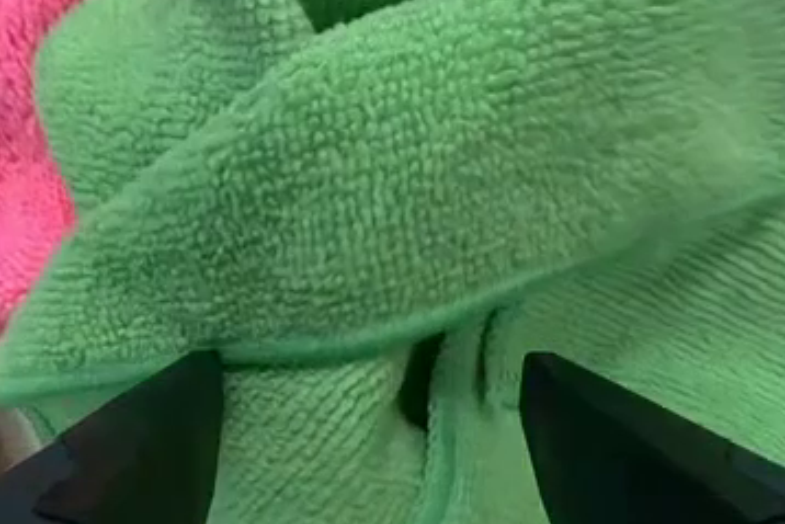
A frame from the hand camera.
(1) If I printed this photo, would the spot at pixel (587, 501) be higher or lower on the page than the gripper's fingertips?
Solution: lower
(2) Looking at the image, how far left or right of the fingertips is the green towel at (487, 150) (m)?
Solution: right 0.015 metres
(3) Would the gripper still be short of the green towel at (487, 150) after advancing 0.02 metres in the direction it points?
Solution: nope
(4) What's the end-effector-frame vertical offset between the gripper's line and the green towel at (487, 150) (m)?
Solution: up 0.036 metres
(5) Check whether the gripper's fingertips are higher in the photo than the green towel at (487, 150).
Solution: nope
